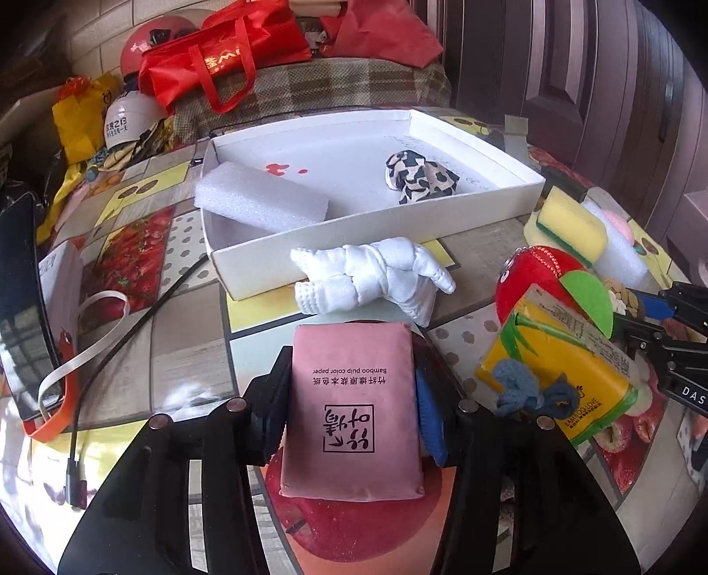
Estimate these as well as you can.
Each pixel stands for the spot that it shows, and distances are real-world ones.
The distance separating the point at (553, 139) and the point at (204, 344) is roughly 87.6 cm.
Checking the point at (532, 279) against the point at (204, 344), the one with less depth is the point at (532, 279).
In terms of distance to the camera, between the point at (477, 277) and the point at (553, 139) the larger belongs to the point at (553, 139).
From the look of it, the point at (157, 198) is 26.8 cm from the camera.
